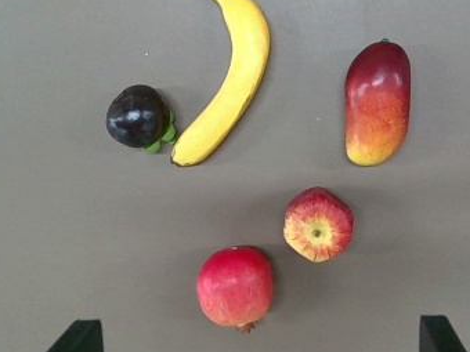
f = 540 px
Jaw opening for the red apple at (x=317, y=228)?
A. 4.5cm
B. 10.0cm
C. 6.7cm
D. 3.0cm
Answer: C
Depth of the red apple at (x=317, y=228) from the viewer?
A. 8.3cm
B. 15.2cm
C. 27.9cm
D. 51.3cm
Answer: D
